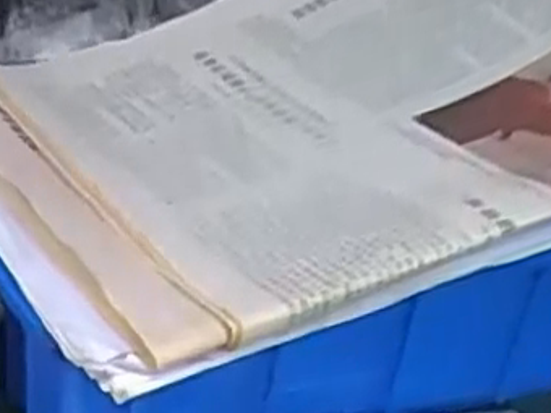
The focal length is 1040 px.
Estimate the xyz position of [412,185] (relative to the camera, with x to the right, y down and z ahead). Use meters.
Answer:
(0.046, -0.007, 0.371)

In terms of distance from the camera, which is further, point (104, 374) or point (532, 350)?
point (532, 350)

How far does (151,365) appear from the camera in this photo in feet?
0.955

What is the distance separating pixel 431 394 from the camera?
1.376ft

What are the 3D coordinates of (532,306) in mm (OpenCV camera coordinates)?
(96, 39, 412)

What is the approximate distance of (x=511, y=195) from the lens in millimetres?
368

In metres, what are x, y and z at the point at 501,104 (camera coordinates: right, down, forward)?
(0.087, -0.039, 0.430)

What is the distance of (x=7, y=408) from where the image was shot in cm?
39.8

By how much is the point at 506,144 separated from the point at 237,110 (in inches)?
4.05

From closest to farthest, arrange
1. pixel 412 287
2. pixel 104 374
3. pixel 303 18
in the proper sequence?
pixel 104 374, pixel 412 287, pixel 303 18

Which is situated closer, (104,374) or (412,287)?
(104,374)

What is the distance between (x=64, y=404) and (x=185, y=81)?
0.164 meters

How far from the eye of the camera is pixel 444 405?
0.427 meters

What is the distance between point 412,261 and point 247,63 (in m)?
0.157

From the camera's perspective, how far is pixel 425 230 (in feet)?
1.129

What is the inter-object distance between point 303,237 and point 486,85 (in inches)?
5.44

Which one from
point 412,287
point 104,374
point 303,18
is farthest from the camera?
point 303,18

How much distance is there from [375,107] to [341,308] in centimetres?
12.3

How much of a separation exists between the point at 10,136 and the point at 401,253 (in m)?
0.161

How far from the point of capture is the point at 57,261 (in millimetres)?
329

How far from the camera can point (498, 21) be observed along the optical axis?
1.499 feet

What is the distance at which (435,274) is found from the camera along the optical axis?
0.345 metres

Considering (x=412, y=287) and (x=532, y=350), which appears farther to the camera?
(x=532, y=350)
